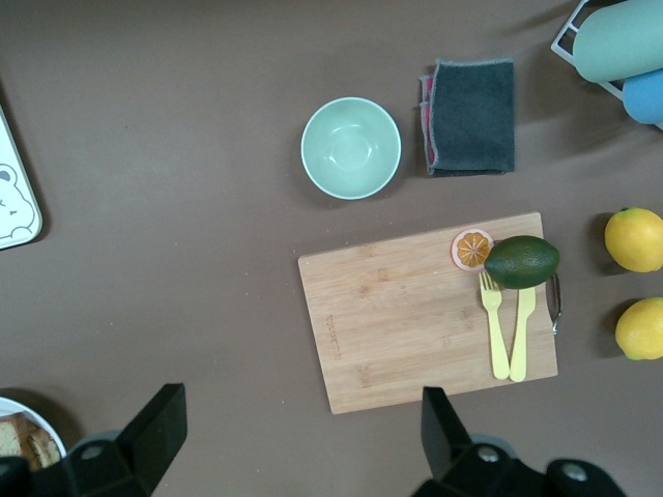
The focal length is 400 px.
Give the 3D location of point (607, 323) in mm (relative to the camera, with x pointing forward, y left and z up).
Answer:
(562, -387, -104)

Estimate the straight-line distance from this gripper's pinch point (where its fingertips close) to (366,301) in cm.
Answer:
39.5

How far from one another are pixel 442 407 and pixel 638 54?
46.1 centimetres

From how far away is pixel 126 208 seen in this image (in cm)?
55.7

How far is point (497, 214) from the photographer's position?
54.2cm

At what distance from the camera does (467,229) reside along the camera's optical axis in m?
0.532

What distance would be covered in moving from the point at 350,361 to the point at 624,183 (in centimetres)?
44.2

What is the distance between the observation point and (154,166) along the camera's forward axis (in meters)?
0.546

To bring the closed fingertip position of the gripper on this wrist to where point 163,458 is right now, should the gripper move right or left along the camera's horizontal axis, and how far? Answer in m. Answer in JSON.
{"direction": "left", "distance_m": 0.045}

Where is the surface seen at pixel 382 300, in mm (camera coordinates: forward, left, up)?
(554, -67, -70)

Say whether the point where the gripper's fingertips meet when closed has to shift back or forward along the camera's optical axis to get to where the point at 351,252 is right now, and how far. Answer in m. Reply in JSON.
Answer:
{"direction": "forward", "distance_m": 0.380}

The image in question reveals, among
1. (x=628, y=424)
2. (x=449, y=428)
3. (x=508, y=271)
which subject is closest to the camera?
(x=449, y=428)

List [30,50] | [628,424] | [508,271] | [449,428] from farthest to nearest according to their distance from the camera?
[628,424]
[30,50]
[508,271]
[449,428]

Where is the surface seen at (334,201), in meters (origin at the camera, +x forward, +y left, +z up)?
(0.547, 0.000, 0.066)

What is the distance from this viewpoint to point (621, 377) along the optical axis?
574 mm

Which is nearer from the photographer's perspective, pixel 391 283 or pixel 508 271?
pixel 508 271

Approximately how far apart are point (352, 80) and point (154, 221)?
33.1 cm

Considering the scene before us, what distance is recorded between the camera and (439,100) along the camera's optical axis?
502 millimetres

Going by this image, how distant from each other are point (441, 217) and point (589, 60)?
0.240 metres

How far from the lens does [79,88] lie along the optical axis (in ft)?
1.746

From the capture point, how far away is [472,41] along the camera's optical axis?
0.507m

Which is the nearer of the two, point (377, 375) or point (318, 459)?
point (377, 375)

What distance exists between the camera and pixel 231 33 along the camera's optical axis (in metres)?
0.515

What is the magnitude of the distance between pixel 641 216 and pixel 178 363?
2.149 ft

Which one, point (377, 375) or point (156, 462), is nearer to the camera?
point (156, 462)

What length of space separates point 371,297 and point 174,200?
304 mm

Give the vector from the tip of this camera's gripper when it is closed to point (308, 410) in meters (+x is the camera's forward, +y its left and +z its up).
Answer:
(0.435, 0.028, -0.181)
